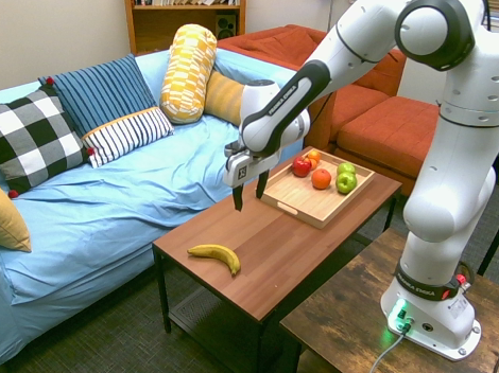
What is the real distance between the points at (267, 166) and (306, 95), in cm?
35.5
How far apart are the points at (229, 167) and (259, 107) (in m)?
0.165
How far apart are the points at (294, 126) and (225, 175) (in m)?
0.222
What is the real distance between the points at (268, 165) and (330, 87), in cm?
37.3
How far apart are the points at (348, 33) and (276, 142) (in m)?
0.258
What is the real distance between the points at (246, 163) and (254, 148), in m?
0.150
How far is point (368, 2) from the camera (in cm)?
71.9
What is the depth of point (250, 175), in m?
1.100
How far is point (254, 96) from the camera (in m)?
0.983
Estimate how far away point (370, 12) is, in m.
0.720
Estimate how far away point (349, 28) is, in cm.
74.9
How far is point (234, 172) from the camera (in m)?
1.042
